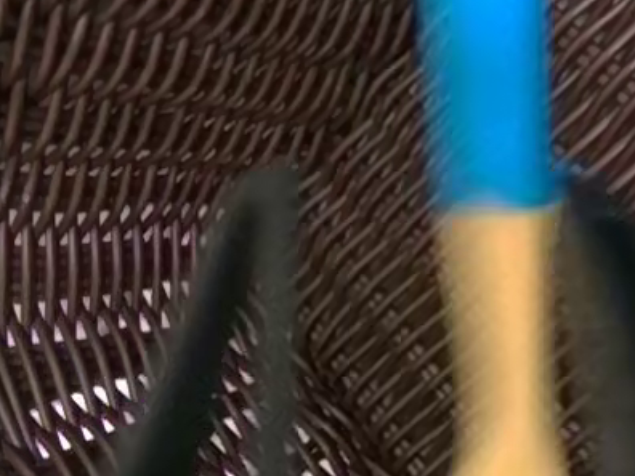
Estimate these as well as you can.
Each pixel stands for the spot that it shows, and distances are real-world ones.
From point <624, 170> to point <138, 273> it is 0.12 meters.
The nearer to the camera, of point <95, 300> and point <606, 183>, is point <606, 183>.
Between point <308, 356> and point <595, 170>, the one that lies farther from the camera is point <308, 356>.
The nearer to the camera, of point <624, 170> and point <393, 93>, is point <624, 170>.
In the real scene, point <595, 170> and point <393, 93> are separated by 0.06 meters, point to point.
